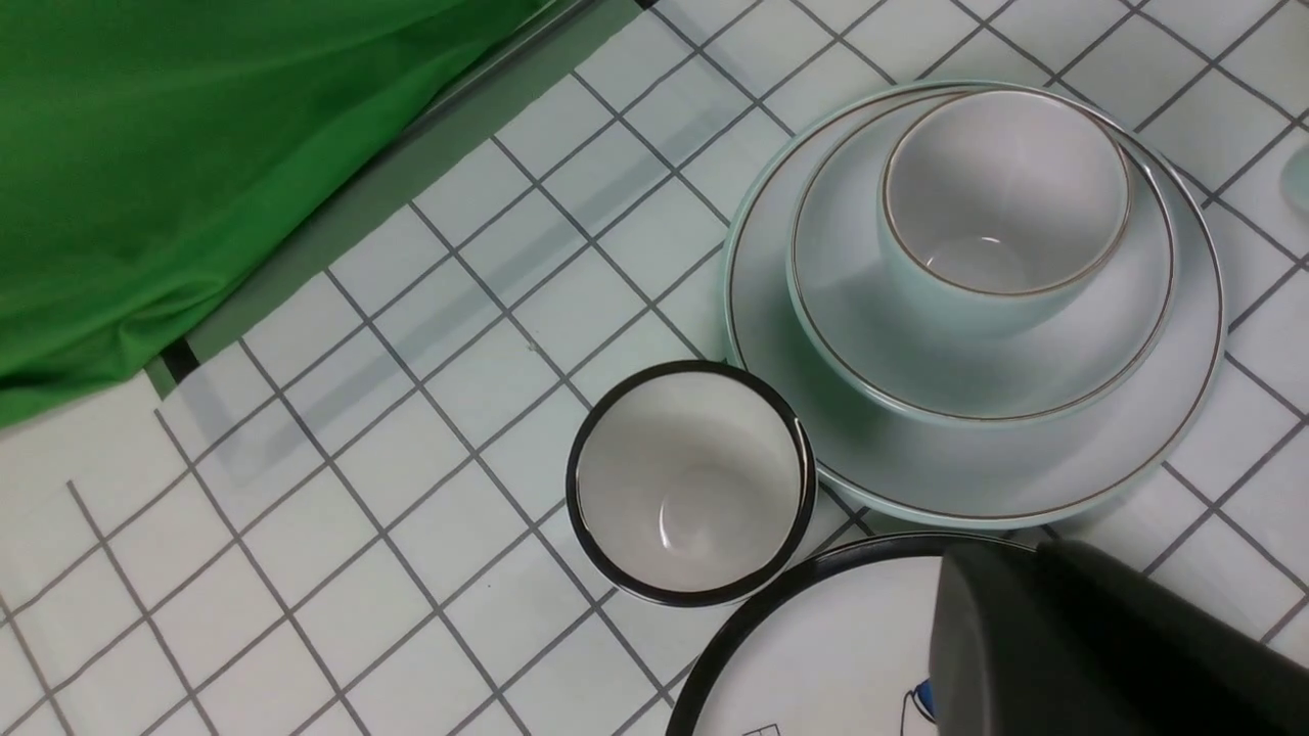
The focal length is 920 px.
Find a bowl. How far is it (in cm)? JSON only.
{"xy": [692, 481], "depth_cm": 34.2}
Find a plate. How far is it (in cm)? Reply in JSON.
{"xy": [947, 476], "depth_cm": 33.0}
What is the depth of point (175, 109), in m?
0.363
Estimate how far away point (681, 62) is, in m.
0.414
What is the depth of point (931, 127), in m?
0.292
